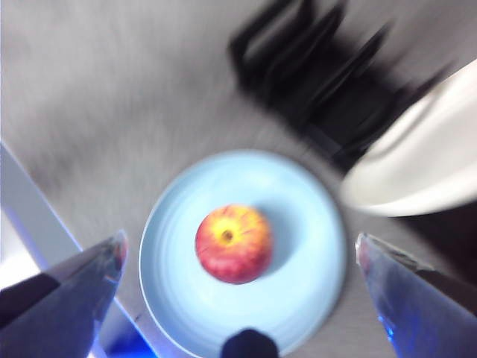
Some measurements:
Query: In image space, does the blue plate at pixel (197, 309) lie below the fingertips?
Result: yes
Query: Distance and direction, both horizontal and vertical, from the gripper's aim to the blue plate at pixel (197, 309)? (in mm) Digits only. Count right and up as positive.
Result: [-45, -169]
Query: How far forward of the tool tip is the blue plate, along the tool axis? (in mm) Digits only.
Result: 147
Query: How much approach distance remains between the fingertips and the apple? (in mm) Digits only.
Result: 130
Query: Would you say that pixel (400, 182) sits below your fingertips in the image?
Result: no
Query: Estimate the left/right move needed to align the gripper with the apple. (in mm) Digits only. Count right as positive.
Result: -8
